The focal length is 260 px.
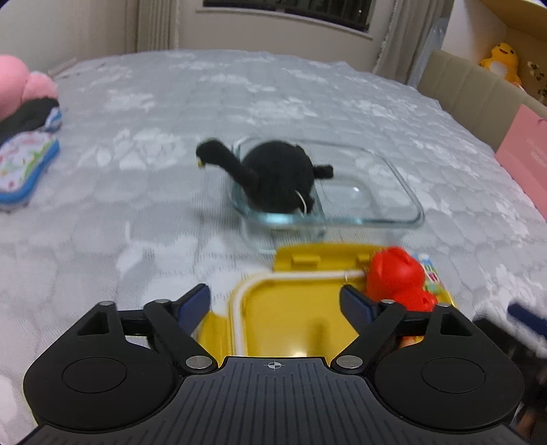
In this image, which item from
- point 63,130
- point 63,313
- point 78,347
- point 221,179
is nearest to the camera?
point 78,347

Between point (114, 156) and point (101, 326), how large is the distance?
30.1cm

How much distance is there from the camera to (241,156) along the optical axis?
0.248 meters

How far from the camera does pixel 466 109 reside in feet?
2.789

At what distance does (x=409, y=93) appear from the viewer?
0.954 metres

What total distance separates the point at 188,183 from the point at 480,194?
21.64 inches

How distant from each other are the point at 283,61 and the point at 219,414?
109.7cm

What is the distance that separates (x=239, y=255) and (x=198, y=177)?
120 millimetres

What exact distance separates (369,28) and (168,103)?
6.681 ft

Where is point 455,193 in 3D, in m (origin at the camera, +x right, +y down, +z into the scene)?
(0.337, -0.061, 0.385)

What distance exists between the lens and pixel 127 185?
0.859 feet

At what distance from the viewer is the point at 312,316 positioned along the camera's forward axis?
189 millimetres

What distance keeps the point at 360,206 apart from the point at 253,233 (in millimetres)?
144

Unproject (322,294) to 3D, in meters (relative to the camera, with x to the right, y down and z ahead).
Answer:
(0.041, 0.056, 0.204)

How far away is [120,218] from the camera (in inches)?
8.96

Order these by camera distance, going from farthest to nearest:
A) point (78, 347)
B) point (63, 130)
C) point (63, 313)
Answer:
point (63, 130) → point (63, 313) → point (78, 347)

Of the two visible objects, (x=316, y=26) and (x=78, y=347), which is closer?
(x=78, y=347)

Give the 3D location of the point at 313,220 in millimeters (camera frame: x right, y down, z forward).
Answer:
(31, -5, 197)

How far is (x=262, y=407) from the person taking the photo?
1.78 inches

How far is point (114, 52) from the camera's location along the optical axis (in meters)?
1.185

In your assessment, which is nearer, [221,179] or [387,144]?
[221,179]

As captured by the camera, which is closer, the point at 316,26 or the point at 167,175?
the point at 167,175

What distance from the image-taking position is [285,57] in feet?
3.223
